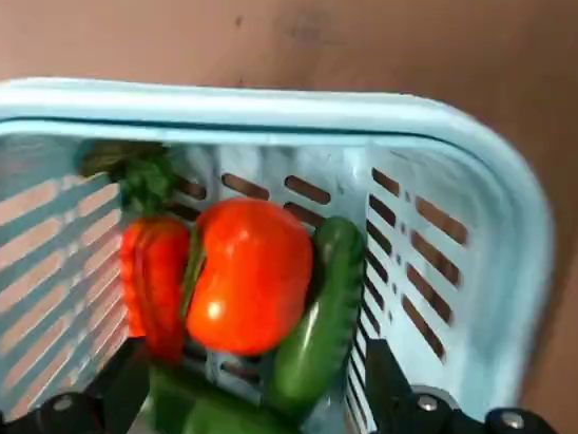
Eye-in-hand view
What's the lateral misalignment of the tomato at pixel (248, 275) relative to the jaws? Use a full sentence. Measured left/right from the fingertips, the tomato at pixel (248, 275) sits 0.8 cm to the left.
How far is it, along the gripper's heading, from the fingertips to the tomato at pixel (248, 275)? Use a full sentence. Projected onto the approach axis, the distance from the fingertips to the tomato at pixel (248, 275) comes to 4.6 cm.
how far is the light-blue shopping basket at pixel (258, 107) away from the gripper tips
Use a full sentence. The light-blue shopping basket at pixel (258, 107) is located 9.3 cm from the end effector's fingertips.
If I want the jaws centered on the tomato at pixel (248, 275) vertically in the wrist view, how far up or down do I go? Use a full sentence. In end-effector coordinates, the vertical delta from the gripper's pointing axis to the tomato at pixel (248, 275) is 1.4 cm up.
